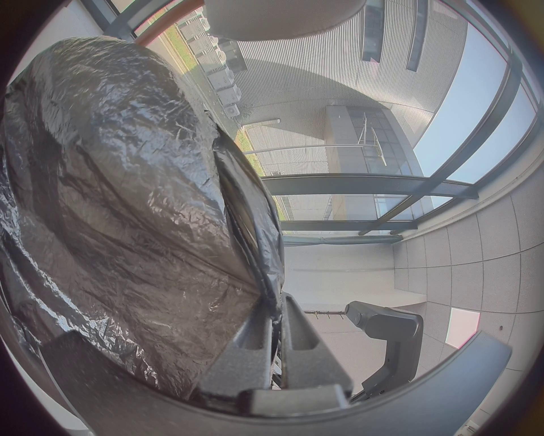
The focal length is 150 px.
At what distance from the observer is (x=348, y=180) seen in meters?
1.158

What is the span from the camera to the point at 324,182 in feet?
4.035

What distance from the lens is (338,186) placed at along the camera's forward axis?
3.977ft

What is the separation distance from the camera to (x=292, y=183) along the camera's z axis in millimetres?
1266

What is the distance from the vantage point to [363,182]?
1.135 m

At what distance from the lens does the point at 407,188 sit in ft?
3.540

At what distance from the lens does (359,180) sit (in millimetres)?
1137
